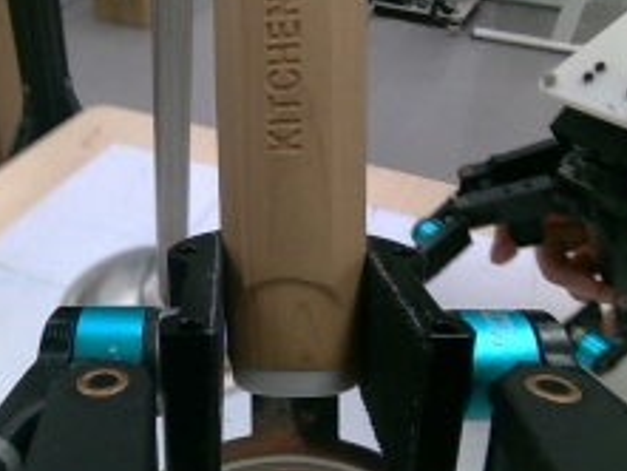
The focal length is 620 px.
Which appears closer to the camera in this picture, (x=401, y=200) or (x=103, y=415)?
(x=103, y=415)

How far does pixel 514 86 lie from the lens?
2625 mm

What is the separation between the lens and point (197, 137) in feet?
2.016

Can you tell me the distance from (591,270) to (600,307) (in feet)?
0.135

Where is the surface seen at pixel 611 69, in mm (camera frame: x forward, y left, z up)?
(300, -133, 75)

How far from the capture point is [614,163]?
0.317 meters

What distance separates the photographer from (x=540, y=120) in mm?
2369

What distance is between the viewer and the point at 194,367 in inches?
2.95

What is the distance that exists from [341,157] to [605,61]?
0.822 ft

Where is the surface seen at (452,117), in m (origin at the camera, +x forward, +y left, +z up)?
(2.302, -0.485, 0.418)

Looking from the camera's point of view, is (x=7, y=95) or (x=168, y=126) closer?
(x=168, y=126)

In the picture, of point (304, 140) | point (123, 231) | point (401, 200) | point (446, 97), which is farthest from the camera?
point (446, 97)

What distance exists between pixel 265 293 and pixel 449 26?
3.299 metres

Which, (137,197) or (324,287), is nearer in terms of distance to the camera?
(324,287)

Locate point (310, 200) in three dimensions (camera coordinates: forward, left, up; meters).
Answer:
(0.097, 0.001, 0.005)

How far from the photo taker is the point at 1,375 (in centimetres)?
33.8

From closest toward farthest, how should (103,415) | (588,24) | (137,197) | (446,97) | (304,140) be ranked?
(103,415)
(304,140)
(137,197)
(446,97)
(588,24)

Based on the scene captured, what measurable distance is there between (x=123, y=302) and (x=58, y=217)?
0.401 feet

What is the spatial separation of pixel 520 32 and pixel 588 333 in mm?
3201

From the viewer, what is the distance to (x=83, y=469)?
0.053m

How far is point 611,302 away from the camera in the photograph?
313 millimetres

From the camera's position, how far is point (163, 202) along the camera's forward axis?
0.344m

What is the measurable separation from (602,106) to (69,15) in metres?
2.869
